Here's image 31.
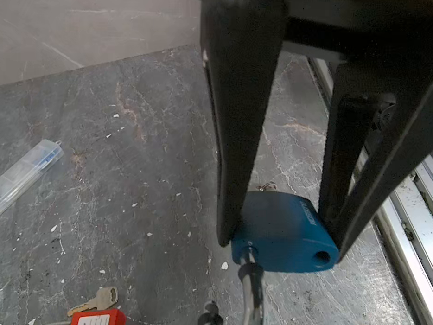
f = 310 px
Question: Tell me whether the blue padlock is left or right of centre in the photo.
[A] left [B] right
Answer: B

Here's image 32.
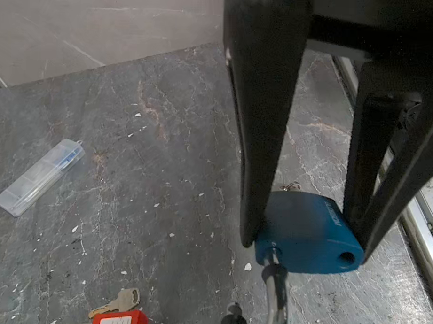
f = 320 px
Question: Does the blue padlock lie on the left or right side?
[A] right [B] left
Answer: A

